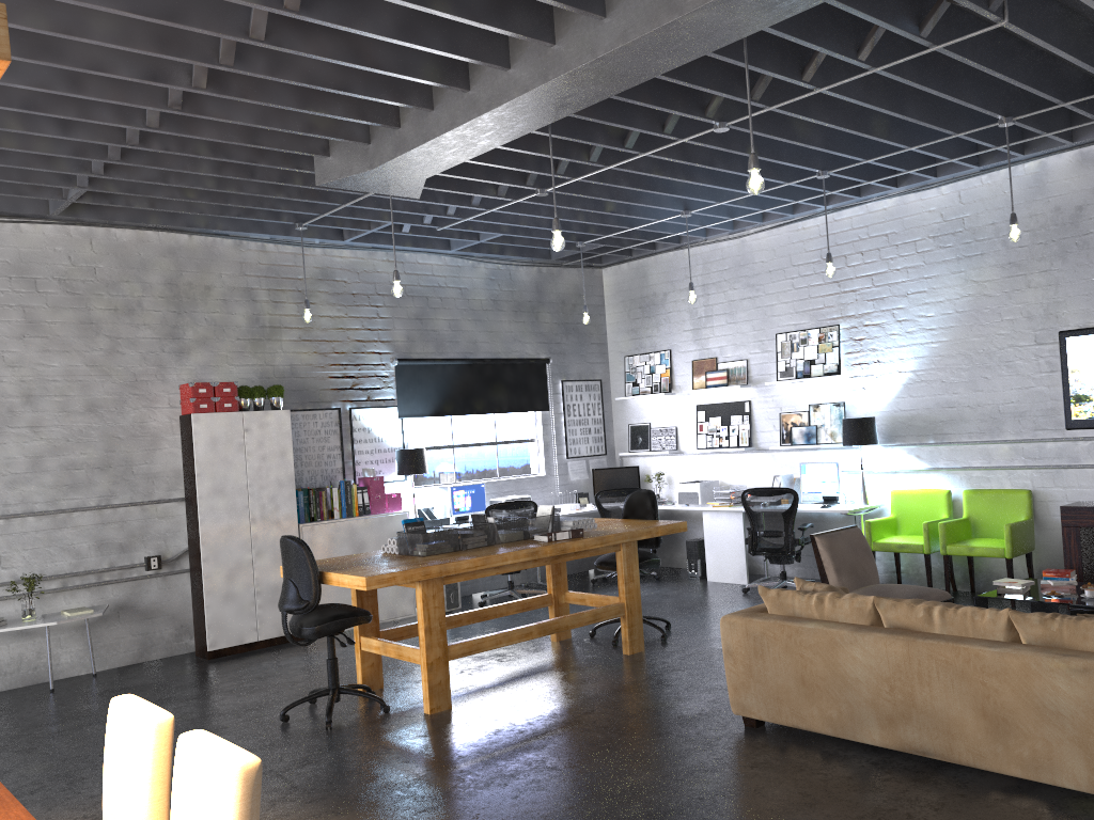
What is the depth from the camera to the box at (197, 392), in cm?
803.0
